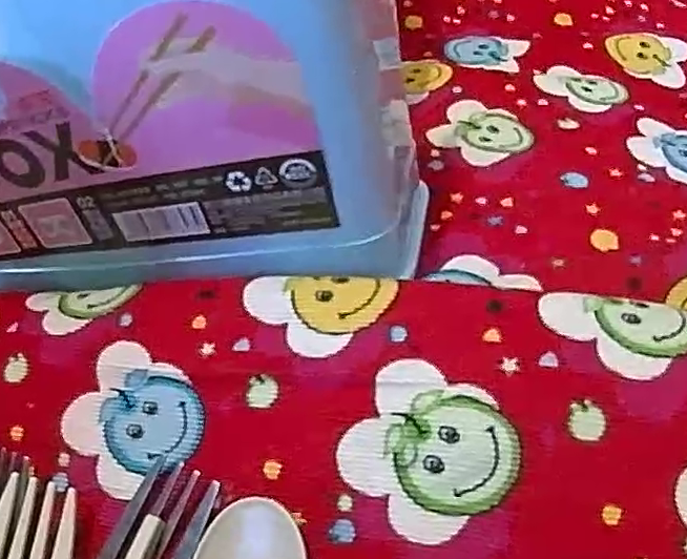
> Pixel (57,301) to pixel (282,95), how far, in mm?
96 mm
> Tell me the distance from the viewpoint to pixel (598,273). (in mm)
174 mm
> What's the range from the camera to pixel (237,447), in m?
0.144 m
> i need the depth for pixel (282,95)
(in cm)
14.1 cm
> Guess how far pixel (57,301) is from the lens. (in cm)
18.3 cm
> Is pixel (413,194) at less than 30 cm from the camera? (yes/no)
Yes
